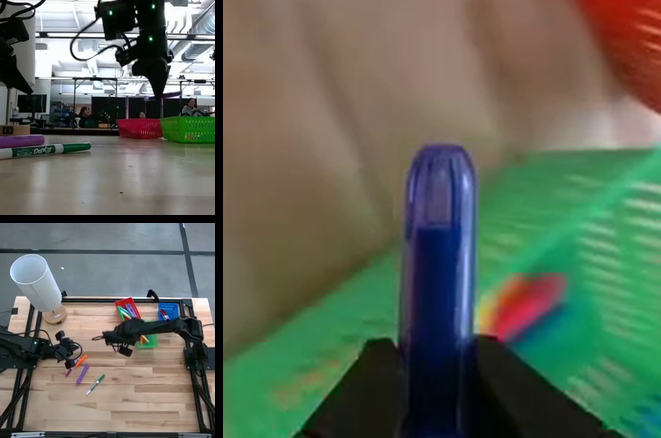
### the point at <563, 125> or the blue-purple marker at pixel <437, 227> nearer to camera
blue-purple marker at pixel <437, 227>

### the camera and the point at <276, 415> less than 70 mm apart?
no

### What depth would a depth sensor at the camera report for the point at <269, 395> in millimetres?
170

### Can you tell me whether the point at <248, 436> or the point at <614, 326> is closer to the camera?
point at <248, 436>

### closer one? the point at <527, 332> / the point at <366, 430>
point at <366, 430>

